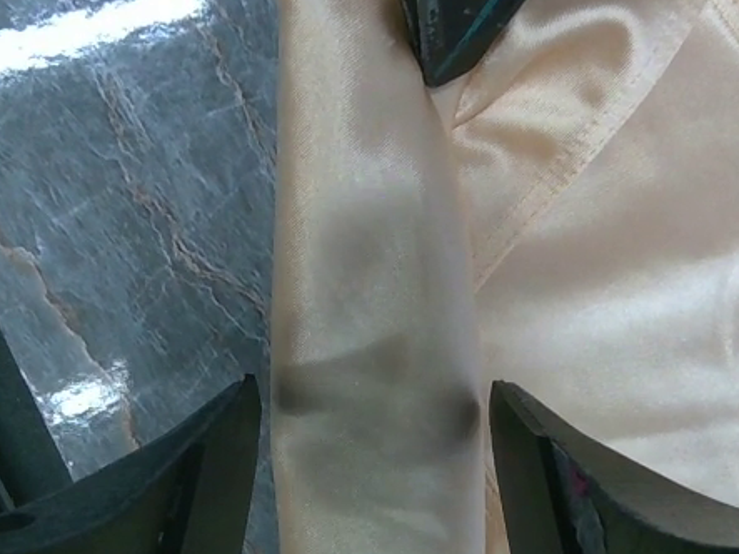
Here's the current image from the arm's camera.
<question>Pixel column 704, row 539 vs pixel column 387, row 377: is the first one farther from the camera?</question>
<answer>No</answer>
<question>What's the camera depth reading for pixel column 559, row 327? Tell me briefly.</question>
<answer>I'd say 187 mm.</answer>
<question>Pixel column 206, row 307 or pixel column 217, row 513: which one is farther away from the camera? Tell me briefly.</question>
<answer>The more distant is pixel column 206, row 307.</answer>
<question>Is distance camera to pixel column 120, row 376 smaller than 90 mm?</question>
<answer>No</answer>
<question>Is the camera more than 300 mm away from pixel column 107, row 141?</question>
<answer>No</answer>
